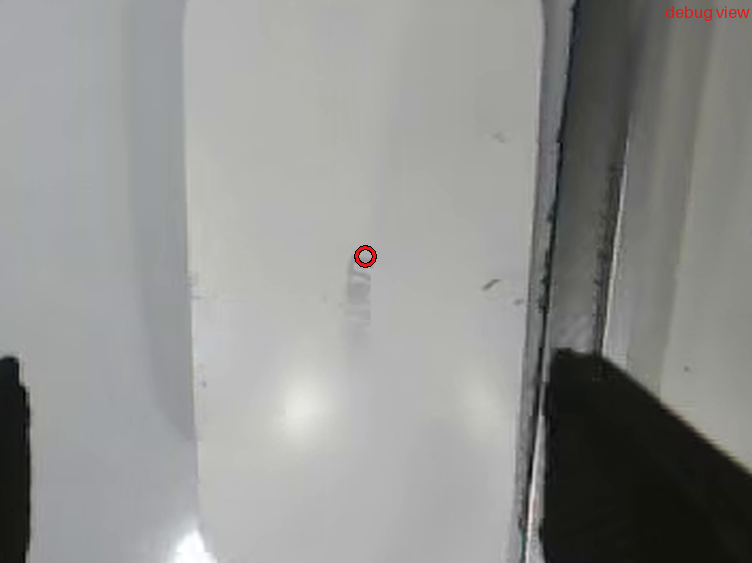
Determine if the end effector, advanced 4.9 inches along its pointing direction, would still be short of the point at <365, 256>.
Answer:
No
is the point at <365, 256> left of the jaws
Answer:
No
